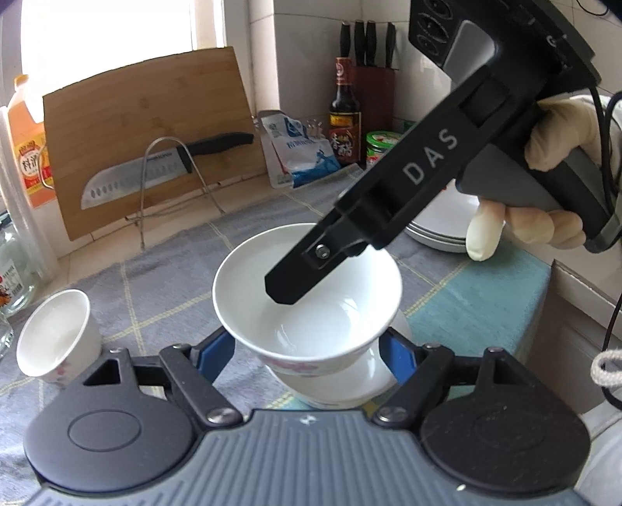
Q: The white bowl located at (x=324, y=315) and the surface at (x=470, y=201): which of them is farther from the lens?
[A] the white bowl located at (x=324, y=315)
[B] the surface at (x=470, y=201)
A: [B]
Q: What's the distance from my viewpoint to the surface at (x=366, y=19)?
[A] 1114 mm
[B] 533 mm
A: [B]
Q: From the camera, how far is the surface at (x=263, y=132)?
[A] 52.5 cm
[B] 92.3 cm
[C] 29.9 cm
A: [A]
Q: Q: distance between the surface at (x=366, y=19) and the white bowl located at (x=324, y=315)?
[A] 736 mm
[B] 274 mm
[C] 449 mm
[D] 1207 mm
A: [A]
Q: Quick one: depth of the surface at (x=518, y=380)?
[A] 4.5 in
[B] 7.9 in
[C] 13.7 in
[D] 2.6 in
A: [D]
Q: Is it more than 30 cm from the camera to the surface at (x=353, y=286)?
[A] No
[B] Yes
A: [A]
